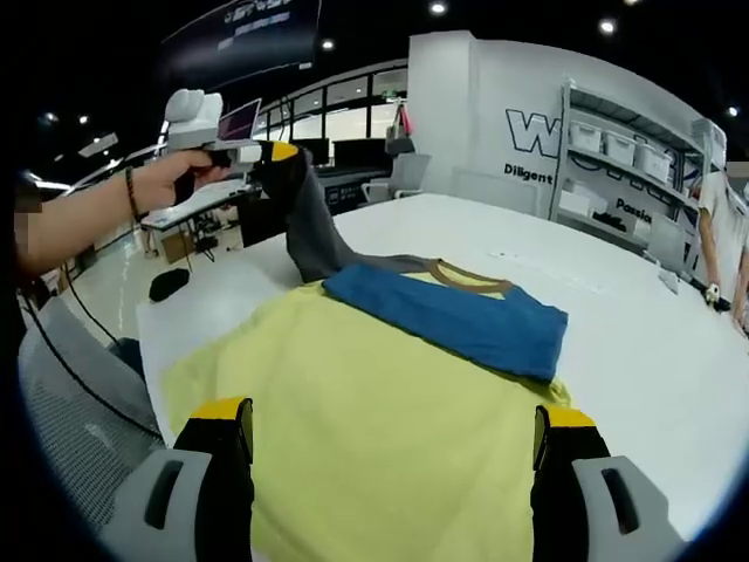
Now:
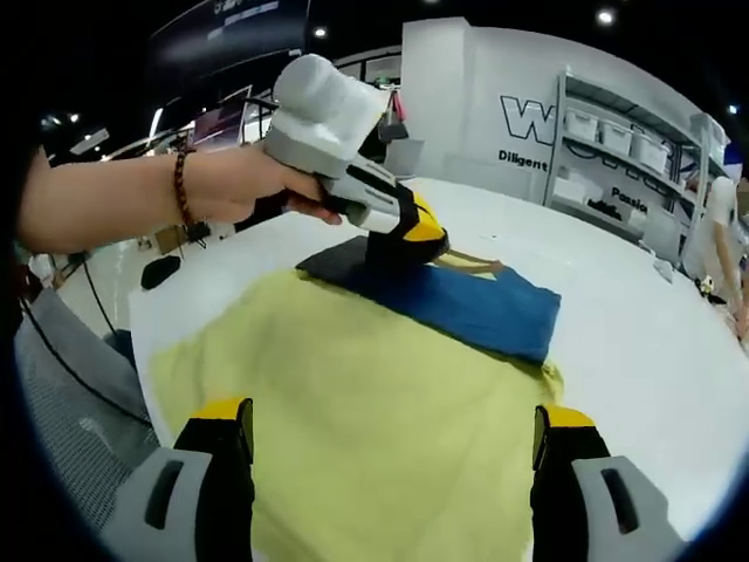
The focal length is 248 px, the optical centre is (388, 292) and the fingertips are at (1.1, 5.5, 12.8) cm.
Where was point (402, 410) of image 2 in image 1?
[412, 428]
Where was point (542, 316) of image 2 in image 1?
[550, 335]
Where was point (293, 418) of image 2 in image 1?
[304, 432]
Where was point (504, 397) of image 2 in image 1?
[514, 416]
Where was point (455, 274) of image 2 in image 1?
[464, 294]
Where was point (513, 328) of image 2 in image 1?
[521, 347]
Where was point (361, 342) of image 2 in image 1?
[372, 360]
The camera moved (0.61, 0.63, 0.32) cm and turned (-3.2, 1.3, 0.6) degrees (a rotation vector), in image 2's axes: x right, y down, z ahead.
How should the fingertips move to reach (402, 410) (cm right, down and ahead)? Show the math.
Match in image 1: (412, 428)
Lens distortion: too large to triangulate
Estimated depth ≈ 16.8 cm
Right of the camera ≈ 1.0 cm
Down from the camera ≈ 8.7 cm
From the fingertips = (right, down, depth) - fingertips = (1.0, 8.7, 16.8) - (1.1, 5.5, 12.8) = (-0.1, 3.2, 4.0) cm
Would the fingertips close on that exact spot? no
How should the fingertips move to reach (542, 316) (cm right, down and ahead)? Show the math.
Match in image 1: (550, 335)
Lens distortion: too large to triangulate
Estimated depth ≈ 24.5 cm
Right of the camera ≈ 17.8 cm
Down from the camera ≈ 2.8 cm
From the fingertips = (right, down, depth) - fingertips = (17.8, 2.8, 24.5) - (1.1, 5.5, 12.8) = (16.7, -2.7, 11.7) cm
Would the fingertips close on that exact spot? no
